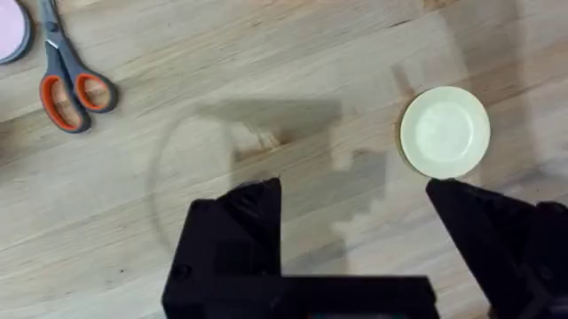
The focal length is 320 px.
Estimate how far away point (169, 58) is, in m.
0.38
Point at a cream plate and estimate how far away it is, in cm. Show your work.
Location: (444, 131)
Edges: (398, 132), (491, 132)
Span in pixels = 491 - 398 = 93 px
True span ≈ 11.9 cm
Depth = focal length · true span / span in pixels = 320 · 11.9 / 93 = 40.9 cm
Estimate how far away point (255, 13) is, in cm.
38.6
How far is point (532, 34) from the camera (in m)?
0.41
